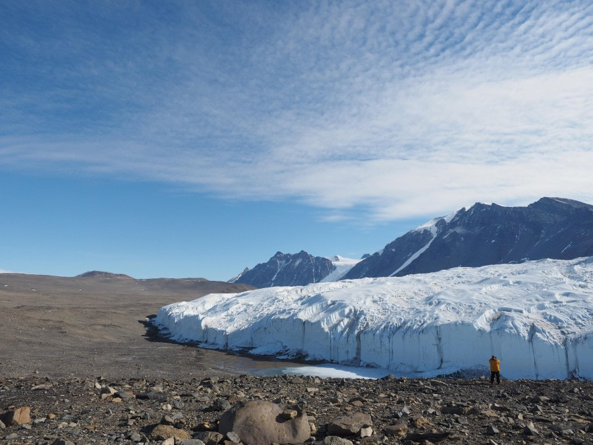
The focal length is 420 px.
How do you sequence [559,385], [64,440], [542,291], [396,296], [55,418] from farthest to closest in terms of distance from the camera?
[396,296], [542,291], [559,385], [55,418], [64,440]

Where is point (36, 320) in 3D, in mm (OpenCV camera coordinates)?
(-22494, 8439, 35969)

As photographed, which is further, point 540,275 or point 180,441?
point 540,275

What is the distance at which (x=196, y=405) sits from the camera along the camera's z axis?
26.3 ft

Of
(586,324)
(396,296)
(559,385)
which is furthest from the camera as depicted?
(396,296)

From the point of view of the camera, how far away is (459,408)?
320 inches

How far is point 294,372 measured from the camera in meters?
22.9

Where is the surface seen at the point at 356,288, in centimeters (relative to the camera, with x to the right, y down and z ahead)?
(500, 552, 3484)

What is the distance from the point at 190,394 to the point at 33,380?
551cm

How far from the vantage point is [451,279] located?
117 feet

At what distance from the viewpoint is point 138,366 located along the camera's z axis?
2241 centimetres

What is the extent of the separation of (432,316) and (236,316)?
17.9m

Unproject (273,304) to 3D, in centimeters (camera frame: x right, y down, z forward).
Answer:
(-203, 730, 3716)

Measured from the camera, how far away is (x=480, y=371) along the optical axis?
20.9 m

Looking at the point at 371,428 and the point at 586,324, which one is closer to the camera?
the point at 371,428

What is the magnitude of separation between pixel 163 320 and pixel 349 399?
4176 cm

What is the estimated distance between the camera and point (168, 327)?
142 ft

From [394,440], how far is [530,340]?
1774cm

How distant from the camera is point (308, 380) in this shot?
532 inches

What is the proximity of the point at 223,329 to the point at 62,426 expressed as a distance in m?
27.6

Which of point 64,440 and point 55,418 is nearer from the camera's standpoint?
point 64,440

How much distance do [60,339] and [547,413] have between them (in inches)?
1259

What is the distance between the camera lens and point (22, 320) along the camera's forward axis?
34844 millimetres
